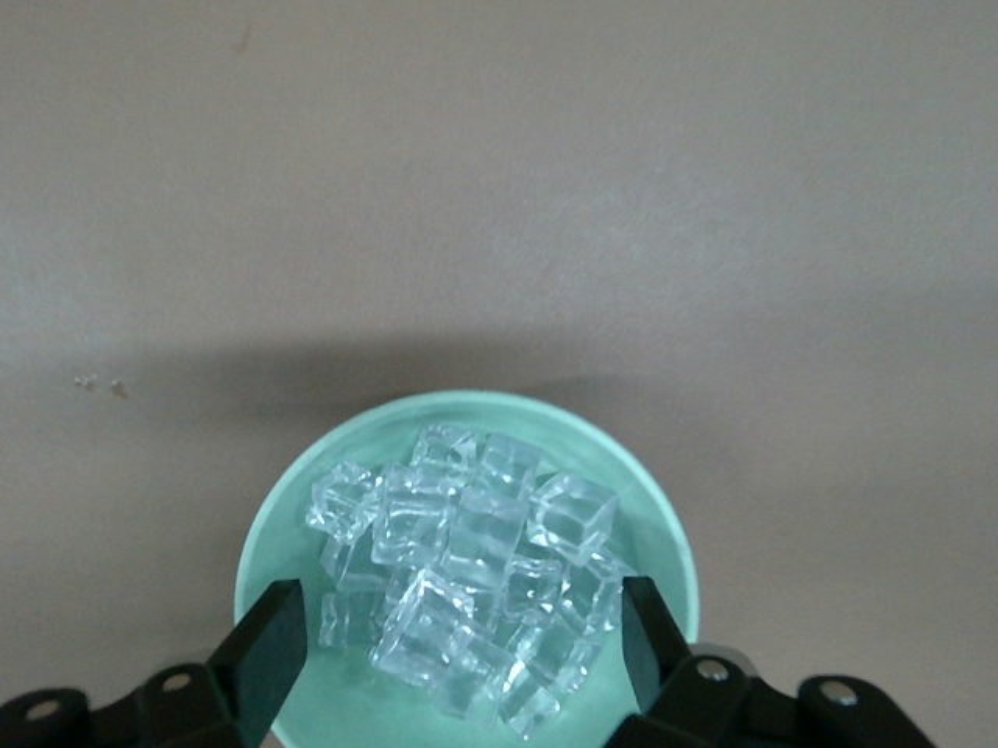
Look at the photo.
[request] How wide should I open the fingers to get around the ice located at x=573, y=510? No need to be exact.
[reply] 3 centimeters
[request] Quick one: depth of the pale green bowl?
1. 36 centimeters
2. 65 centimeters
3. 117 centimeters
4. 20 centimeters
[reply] 4.
